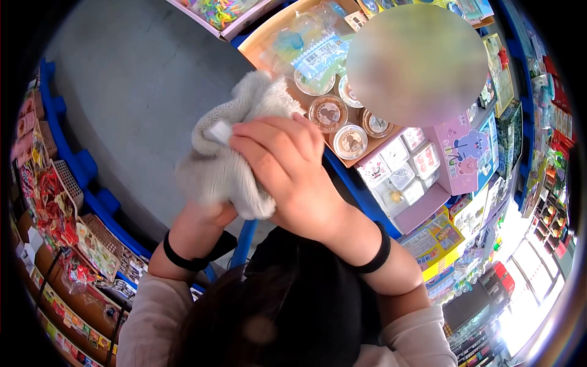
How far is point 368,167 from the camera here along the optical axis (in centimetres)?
34.6

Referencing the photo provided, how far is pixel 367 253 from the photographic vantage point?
19.9cm

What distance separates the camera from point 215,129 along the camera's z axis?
156mm

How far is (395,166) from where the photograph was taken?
0.34m

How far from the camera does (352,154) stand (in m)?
0.31

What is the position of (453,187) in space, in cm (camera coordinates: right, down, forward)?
(39.3, -0.5, 34.1)

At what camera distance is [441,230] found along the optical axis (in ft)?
1.48

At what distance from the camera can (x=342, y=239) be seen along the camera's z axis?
0.19 metres

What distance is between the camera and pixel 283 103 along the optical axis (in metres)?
0.18

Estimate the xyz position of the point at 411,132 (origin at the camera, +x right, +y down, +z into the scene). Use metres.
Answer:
(0.233, -0.114, 0.311)

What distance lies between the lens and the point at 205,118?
174mm

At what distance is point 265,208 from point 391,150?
0.29 meters

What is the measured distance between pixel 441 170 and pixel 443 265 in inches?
12.99

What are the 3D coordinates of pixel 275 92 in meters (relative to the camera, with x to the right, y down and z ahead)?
(-0.019, -0.097, 0.169)
